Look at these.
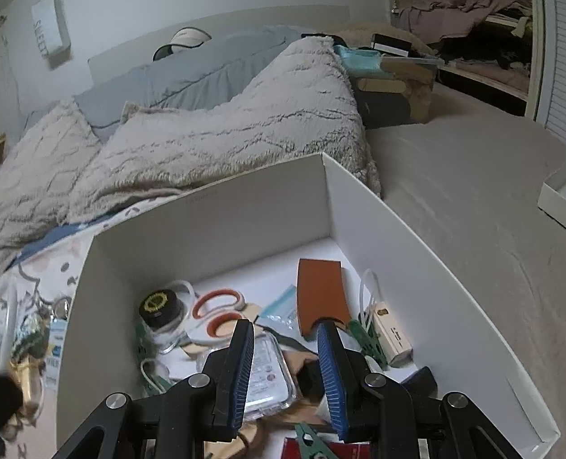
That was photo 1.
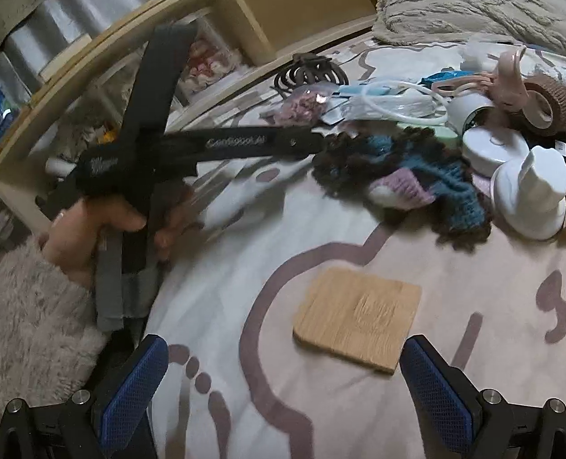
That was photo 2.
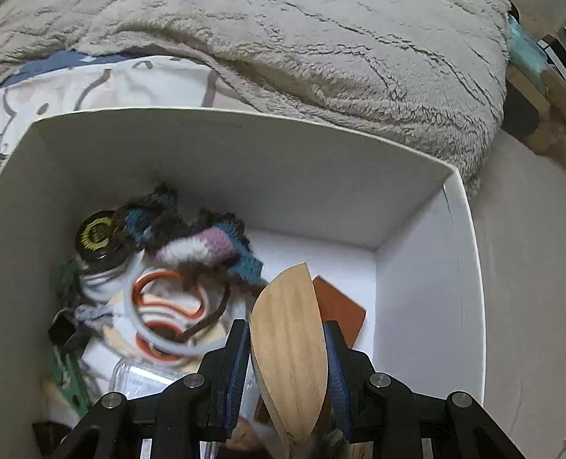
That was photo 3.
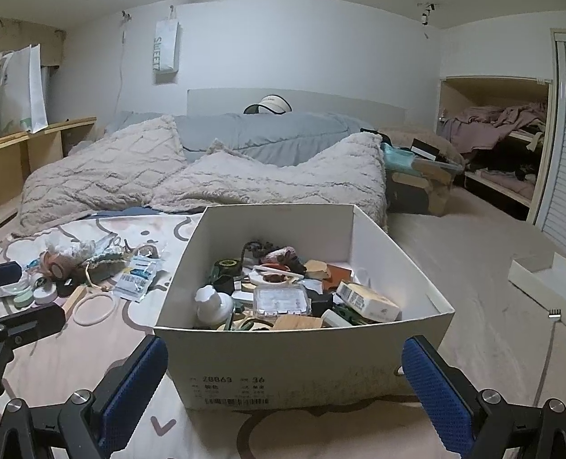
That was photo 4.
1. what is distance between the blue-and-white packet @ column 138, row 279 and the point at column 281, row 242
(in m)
approximately 0.256 m
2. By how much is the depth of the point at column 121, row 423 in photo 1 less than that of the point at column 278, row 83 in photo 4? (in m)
1.217 m
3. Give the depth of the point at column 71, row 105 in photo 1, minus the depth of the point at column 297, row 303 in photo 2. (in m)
0.480 m
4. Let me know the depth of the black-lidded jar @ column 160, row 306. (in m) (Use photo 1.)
approximately 0.274 m
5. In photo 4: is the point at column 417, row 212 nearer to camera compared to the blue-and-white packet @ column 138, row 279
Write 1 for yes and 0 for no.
0
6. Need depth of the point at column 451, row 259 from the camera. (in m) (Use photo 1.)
approximately 0.306 m
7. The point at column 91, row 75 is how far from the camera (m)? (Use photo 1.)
approximately 0.829 m
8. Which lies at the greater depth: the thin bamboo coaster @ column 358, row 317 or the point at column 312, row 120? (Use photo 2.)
the point at column 312, row 120
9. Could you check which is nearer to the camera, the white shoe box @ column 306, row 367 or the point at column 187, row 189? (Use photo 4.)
the white shoe box @ column 306, row 367
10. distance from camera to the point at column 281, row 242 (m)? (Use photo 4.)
approximately 0.495 m
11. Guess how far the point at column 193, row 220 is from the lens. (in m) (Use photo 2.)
approximately 0.240 m
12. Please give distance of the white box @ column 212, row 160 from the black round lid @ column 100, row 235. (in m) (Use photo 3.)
approximately 0.112 m
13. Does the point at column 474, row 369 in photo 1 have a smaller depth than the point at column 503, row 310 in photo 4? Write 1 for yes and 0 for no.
1
